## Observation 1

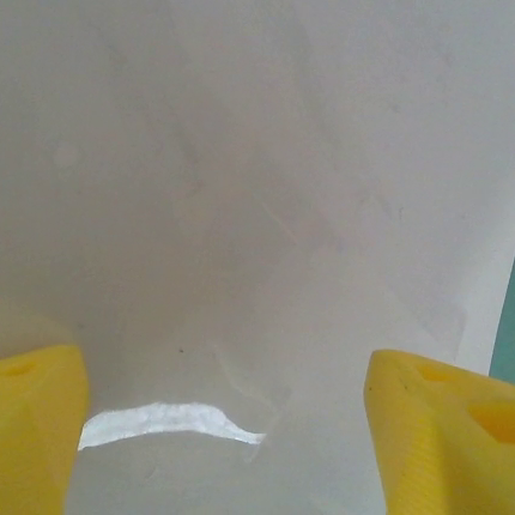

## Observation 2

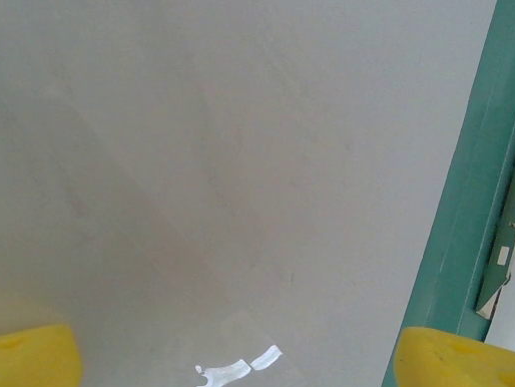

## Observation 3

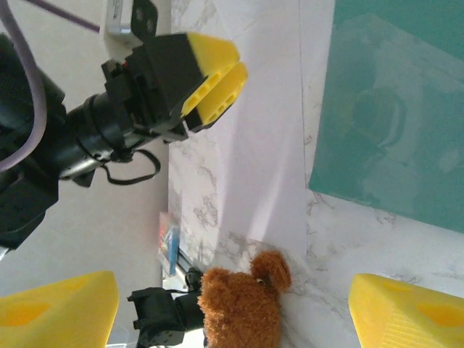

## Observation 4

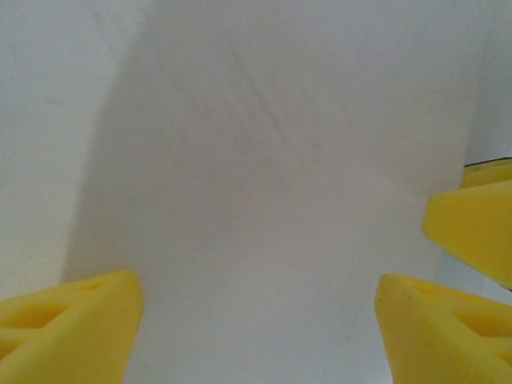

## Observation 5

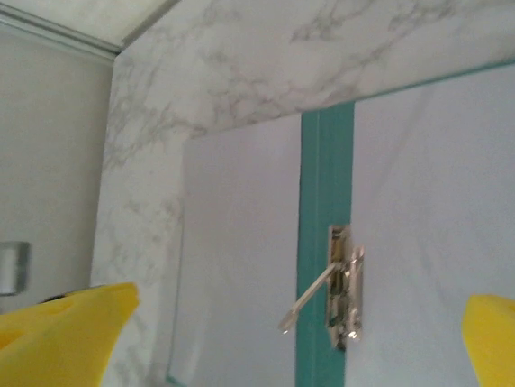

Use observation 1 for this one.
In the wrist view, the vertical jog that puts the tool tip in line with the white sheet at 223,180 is 0.031 meters up.
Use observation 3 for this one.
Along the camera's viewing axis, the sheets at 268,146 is 0.373 meters out.
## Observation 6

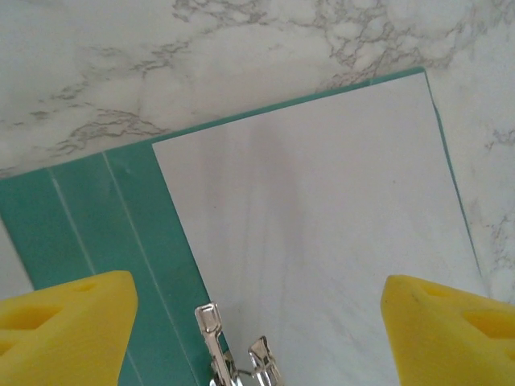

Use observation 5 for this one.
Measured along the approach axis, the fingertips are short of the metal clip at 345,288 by 0.148 meters.
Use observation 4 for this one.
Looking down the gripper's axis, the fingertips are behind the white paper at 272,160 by 0.032 meters.
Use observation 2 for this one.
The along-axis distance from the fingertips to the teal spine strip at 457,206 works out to 0.074 meters.
